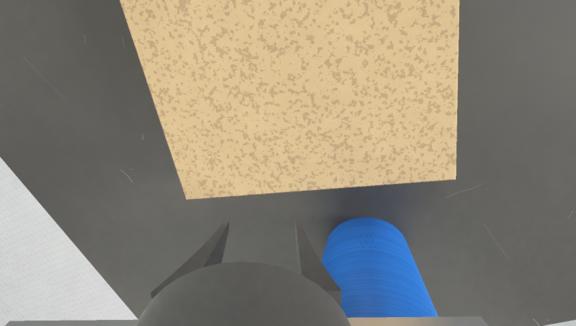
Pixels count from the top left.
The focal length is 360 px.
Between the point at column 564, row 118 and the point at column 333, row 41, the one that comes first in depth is the point at column 333, row 41.
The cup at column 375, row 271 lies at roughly 166 millimetres from the camera.
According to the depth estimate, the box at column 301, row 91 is 161 millimetres from the camera.
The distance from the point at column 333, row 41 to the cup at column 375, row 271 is 105 millimetres.
